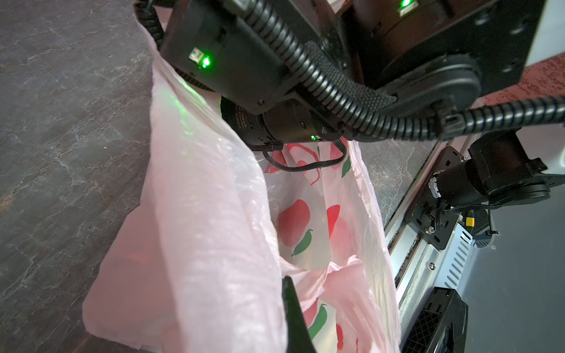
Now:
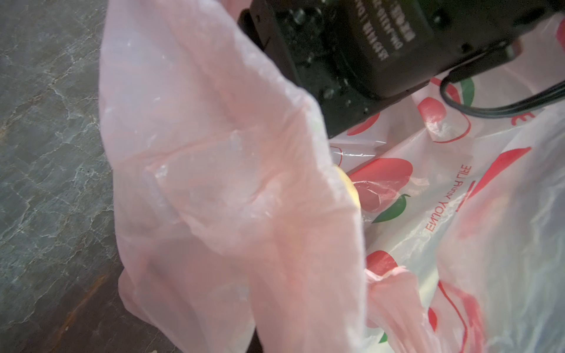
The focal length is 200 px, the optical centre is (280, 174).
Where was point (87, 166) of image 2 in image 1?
[89, 223]
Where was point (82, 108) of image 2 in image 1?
[85, 175]
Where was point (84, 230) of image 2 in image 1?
[85, 278]
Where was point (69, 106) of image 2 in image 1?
[73, 175]
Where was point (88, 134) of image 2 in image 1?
[90, 197]
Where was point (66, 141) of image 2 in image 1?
[69, 204]
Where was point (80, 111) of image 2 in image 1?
[83, 178]
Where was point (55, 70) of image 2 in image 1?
[61, 146]
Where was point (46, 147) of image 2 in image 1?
[51, 210]
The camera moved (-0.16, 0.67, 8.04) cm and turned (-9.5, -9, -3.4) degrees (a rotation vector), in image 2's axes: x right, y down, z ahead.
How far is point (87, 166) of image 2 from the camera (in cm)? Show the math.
In image 1: (89, 223)
Lens distortion: small
Corrected for the turn = (89, 223) rotated by (9.5, 9, 3.4) degrees = (143, 176)
Parallax in x = 143 − 87 = 56 px
Pixels from centre = 143 − 280 = -137 px
Depth = (focal length × move right − pixels from centre × move ahead) / parallax = (200 × (-0.16) − (-137) × 8.04) / 56 = (-32 − (-1101.48)) / 56 = 1069.48 / 56 = 19.1 cm
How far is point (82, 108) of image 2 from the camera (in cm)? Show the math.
In image 1: (85, 175)
Lens distortion: small
Corrected for the turn = (85, 175) rotated by (9.5, 9, 3.4) degrees = (137, 134)
Parallax in x = 137 − 82 = 55 px
Pixels from centre = 137 − 280 = -143 px
Depth = (focal length × move right − pixels from centre × move ahead) / parallax = (200 × (-0.16) − (-143) × 8.04) / 55 = (-32 − (-1149.72)) / 55 = 1117.72 / 55 = 20.3 cm
